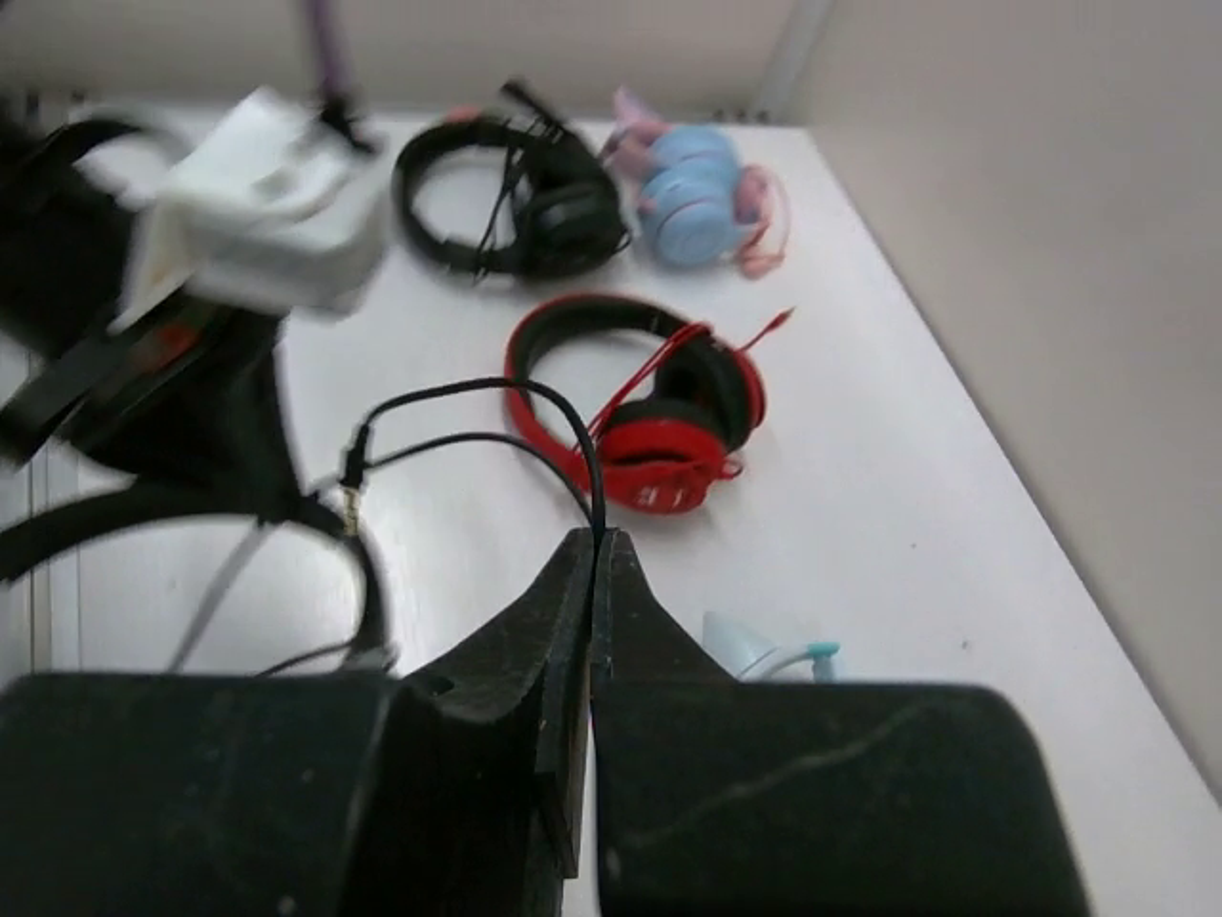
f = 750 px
- If one were laid flat on top of the other, which could end up completely hidden from above, the earcup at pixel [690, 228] or the headphones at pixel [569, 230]?
= the earcup
- Answer true or false: the headphones would be the longer one if set beside the earcup.
= true
